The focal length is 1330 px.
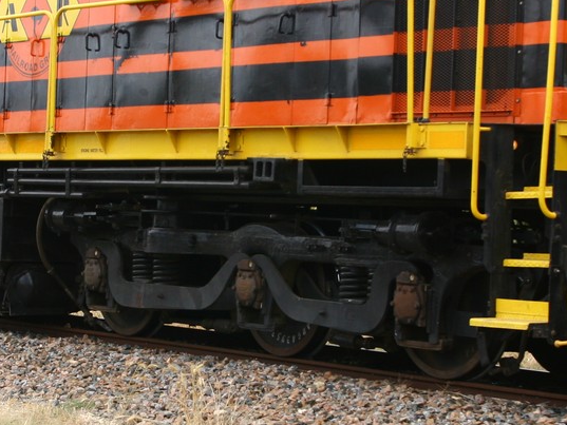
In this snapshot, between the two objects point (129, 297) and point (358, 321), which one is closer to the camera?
point (358, 321)

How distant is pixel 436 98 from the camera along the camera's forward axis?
9.56 m

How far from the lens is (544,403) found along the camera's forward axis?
8783 millimetres

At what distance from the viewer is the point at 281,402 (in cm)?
894

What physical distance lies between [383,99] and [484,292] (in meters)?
1.60

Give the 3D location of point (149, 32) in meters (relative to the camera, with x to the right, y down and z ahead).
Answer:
(-1.17, -1.57, 11.54)

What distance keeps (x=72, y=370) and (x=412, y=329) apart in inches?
109

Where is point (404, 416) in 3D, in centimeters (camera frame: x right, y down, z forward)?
(76, 128, 848)

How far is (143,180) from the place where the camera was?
11200mm

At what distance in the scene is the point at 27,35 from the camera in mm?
12694

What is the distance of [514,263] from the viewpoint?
8.67 m

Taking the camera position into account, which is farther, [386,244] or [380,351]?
[380,351]

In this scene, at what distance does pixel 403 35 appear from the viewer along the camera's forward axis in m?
9.79

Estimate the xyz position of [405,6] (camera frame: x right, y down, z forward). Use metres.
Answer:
(0.89, -1.51, 9.78)

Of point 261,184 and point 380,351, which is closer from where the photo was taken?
point 261,184

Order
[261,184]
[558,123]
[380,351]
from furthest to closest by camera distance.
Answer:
1. [380,351]
2. [261,184]
3. [558,123]

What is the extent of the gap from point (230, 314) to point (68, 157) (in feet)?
6.71

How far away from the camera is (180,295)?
11188 mm

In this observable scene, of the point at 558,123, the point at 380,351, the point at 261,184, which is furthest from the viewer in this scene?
the point at 380,351

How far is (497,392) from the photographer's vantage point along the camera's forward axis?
9.02m

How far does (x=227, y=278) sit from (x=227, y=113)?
1343mm

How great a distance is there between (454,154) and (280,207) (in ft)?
7.69

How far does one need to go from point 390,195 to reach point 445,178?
1.68 ft
